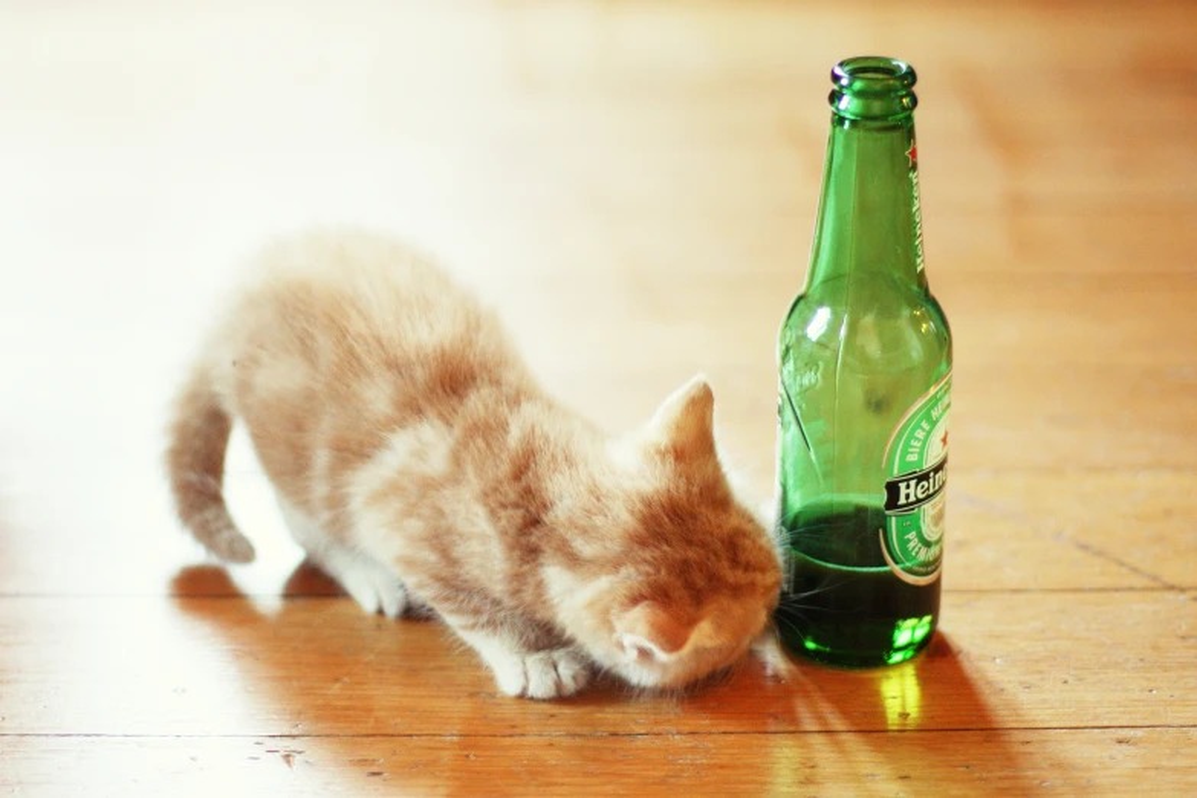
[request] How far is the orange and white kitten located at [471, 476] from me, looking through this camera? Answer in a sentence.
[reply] The orange and white kitten located at [471, 476] sits about 78.3 cm away.
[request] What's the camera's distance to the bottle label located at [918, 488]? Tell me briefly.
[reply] Roughly 76.2 cm from the viewpoint.
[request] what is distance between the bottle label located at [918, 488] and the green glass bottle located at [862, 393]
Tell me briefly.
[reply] 4.0 cm or so.
